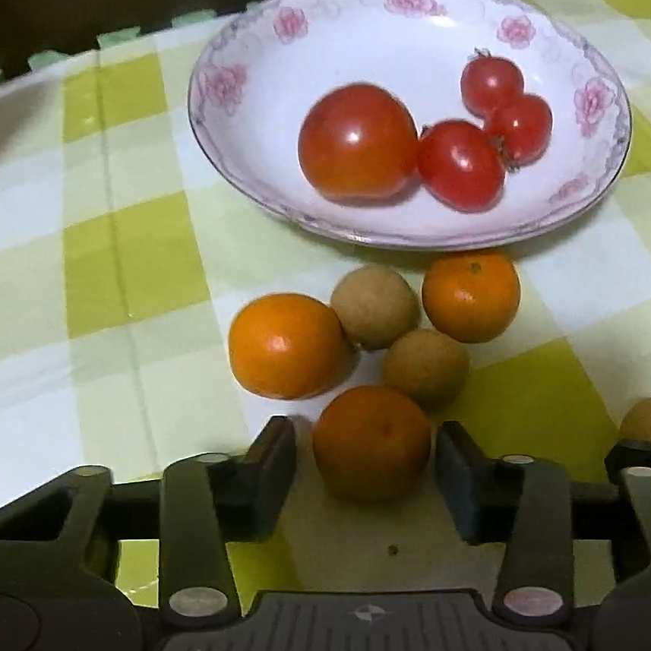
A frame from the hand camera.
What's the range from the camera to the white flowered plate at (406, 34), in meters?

0.261 m

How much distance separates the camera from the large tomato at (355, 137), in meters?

0.178 m

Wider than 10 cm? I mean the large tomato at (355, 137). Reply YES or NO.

NO

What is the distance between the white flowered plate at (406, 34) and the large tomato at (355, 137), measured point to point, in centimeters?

11.8 cm

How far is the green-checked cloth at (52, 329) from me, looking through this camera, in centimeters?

18.0 cm

